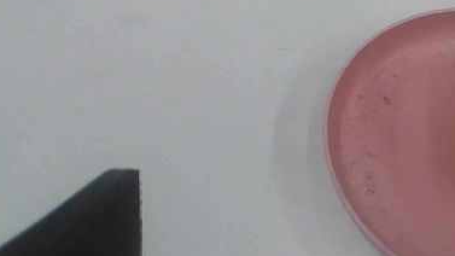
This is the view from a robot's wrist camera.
Sideways adjustment for the round pink plastic-looking plate at (x=413, y=151), in millimeters? Format: JSON Positive means left. -> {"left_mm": -68}
How far in front of the tool tip does the round pink plastic-looking plate at (x=413, y=151) sit along the gripper's axis, ignoring sideways offset, in millimeters? Format: JSON -> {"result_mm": 240}
